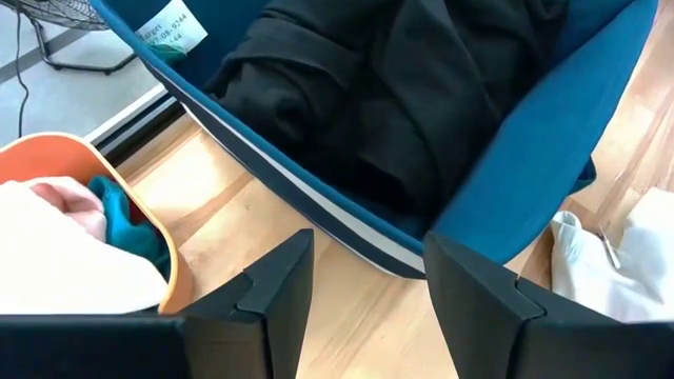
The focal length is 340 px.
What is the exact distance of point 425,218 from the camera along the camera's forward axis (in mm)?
260

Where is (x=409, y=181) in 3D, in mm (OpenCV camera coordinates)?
(48, -7, 235)

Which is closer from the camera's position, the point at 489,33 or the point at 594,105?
the point at 594,105

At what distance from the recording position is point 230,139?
9.11 inches

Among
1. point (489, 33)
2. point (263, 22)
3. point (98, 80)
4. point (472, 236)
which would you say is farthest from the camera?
point (98, 80)

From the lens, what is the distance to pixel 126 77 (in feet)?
4.392

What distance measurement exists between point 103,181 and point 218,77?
0.370 feet

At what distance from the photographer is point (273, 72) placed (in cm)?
20.6

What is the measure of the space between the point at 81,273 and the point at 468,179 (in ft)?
0.863

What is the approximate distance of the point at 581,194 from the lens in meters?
0.321

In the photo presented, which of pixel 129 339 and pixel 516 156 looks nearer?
pixel 129 339

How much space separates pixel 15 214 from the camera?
185mm

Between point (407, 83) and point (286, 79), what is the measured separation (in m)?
0.089

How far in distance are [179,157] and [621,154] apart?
17.07 inches

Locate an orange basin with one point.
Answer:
[55, 156]

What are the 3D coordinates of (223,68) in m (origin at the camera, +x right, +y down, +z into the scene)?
(-0.069, -0.073, 0.202)

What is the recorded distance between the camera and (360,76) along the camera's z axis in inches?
10.48

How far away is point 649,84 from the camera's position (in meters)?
0.384
